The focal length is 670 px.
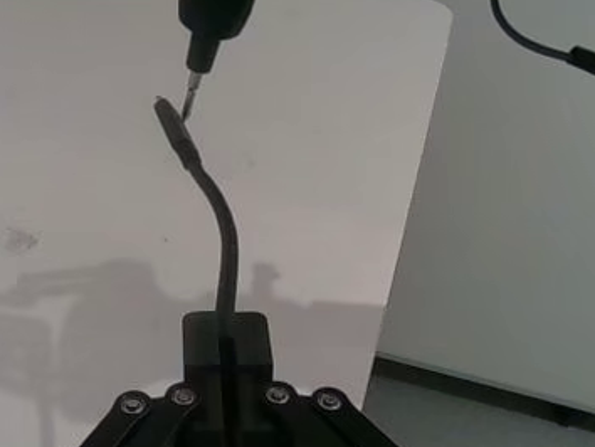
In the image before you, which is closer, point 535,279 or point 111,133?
point 111,133

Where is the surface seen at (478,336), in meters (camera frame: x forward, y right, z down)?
(1.180, 0.308, 0.198)

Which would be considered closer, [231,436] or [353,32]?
[231,436]

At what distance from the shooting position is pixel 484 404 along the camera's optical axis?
1.278 meters

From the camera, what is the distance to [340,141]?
18.38 inches

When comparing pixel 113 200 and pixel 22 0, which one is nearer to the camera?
pixel 113 200

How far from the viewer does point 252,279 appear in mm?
359

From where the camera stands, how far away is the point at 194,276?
0.354 meters

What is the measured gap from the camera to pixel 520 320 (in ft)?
3.703

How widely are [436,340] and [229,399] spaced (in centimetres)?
110.5

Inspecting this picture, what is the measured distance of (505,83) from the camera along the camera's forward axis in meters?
0.857

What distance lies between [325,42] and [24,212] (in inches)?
11.87

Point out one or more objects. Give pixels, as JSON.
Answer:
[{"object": "cable", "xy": [227, 237]}]

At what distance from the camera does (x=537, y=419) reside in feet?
4.171

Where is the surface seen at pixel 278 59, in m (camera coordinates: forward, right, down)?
(0.537, -0.017, -0.127)

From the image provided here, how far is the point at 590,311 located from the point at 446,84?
0.460 metres

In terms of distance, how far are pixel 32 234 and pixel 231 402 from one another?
24.8 centimetres

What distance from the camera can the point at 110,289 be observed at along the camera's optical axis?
1.104ft
